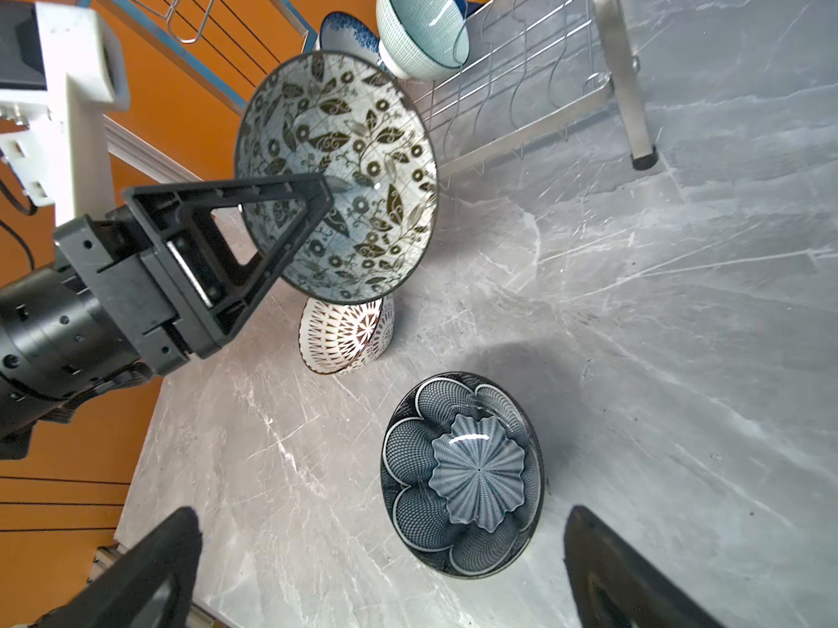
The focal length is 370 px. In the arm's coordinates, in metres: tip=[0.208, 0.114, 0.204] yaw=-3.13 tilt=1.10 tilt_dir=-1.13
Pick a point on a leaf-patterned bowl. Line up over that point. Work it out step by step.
Leaf-patterned bowl: pixel (333, 118)
Going straight down, the gripper lands at: (578, 526)
Error right in the picture ≈ -0.040 m
Error up in the picture ≈ 0.189 m
Picture right, in the arm's axes = (cos(yaw), sin(yaw)) = (cos(-3.13), sin(-3.13)) = (-1.000, -0.012)
Picture up, in the arm's axes = (-sin(yaw), cos(yaw)) = (0.012, -1.000)
Move = error right * picture right + error up * picture up = -0.040 * (-1.000, -0.012) + 0.189 * (0.012, -1.000) = (0.042, -0.189) m
Goal = tip + move = (0.208, 0.114) + (0.042, -0.189) = (0.250, -0.075) m
Length of the move = sqrt(0.042^2 + (-0.189)^2) = 0.194 m
Already lined up (within 0.02 m)? 0.194 >= 0.02, so no
